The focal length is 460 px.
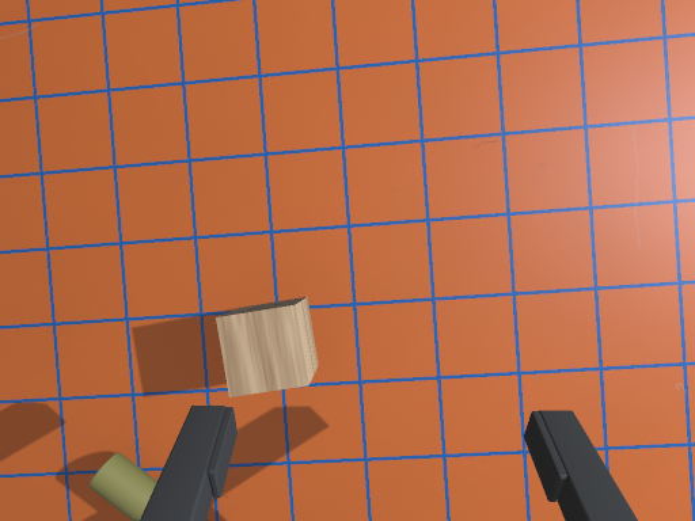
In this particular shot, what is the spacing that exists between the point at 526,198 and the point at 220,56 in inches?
4.96

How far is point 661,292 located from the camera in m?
0.17

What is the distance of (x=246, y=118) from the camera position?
17.3 centimetres

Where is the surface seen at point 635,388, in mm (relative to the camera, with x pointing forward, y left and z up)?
(167, -105, -47)

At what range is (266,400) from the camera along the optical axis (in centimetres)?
17.5

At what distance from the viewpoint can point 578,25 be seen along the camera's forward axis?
0.544 ft

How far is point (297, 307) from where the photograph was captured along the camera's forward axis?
0.495ft

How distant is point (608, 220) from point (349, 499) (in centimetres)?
14.1

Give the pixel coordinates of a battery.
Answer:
(124, 486)

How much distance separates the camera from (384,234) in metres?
0.17

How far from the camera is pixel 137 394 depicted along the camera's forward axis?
7.00 inches

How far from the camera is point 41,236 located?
0.586 ft

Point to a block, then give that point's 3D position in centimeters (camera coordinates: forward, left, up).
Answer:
[268,346], at (14.8, 2.6, -2.8)

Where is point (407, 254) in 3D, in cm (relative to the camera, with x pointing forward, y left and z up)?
(17.1, -2.3, 0.2)
